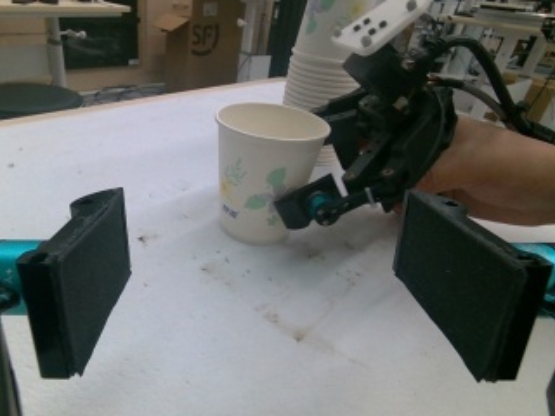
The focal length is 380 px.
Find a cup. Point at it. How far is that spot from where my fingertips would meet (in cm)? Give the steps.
Where the fingertips would meet: at (261, 232), depth: about 11.4 cm
Cup: at (262, 149), depth: about 21.6 cm
Forward = object depth - fingertip depth = 21.6 - 11.4 = 10.2 cm
Right of the fingertips: about 1.0 cm
Down from the fingertips: about -4.1 cm
Total distance = sqrt(forward^2 + right^2 + down^2) = sqrt(10.2^2 + 1.0^2 + (-4.1)^2) = 11.0 cm
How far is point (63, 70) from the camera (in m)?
1.826
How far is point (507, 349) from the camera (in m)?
0.070
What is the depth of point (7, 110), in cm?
100.6
